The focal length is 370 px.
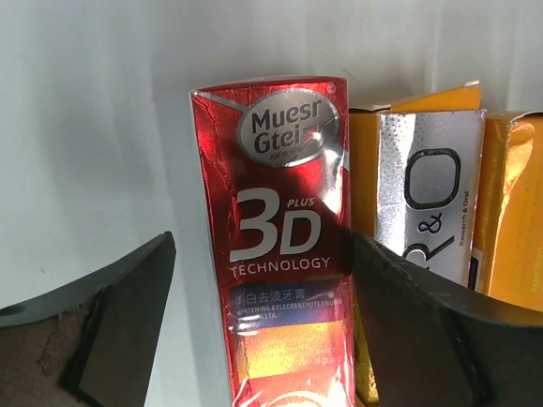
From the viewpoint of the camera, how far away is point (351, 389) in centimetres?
16.1

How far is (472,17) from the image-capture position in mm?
171

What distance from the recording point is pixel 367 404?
16.8 centimetres

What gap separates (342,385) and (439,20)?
0.560ft

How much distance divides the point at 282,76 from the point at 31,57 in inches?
3.98

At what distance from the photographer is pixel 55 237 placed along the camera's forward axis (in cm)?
15.9

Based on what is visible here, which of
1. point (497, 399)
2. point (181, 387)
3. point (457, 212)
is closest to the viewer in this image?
point (497, 399)

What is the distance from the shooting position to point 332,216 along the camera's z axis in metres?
0.137

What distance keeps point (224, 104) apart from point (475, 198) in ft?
0.353

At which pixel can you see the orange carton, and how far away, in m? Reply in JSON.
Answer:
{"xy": [523, 215], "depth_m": 0.148}

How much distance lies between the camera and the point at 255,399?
153 millimetres

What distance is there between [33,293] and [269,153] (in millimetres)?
127

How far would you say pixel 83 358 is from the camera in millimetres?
77

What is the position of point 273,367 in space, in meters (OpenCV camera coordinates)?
(0.001, 0.067, 0.151)

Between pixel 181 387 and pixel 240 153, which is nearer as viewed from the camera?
pixel 240 153

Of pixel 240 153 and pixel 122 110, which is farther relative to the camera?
pixel 122 110

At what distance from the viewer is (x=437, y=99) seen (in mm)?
138

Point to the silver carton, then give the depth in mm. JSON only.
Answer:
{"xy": [426, 205], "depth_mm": 145}

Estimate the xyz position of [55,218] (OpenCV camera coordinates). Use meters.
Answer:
(-0.094, 0.006, 0.157)
